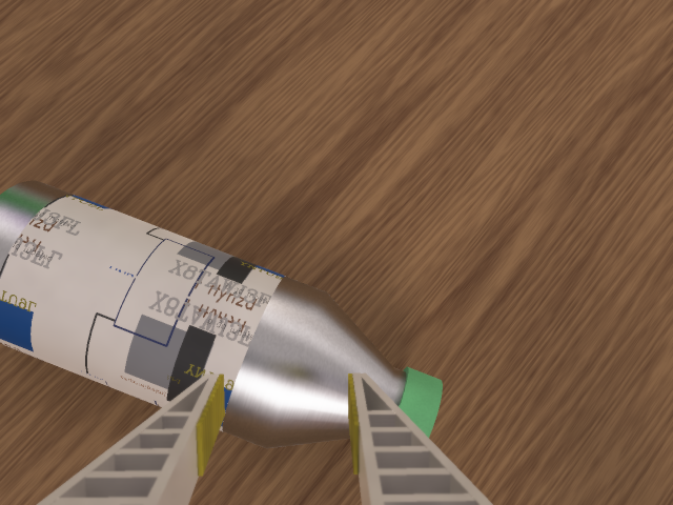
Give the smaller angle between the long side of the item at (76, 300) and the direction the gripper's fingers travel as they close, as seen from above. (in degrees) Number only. 21
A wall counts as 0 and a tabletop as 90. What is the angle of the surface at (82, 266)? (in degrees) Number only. 85
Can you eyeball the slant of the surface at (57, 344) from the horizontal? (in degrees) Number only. 50
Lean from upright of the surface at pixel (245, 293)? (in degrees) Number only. 61
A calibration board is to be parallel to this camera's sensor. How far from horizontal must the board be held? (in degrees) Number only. 17
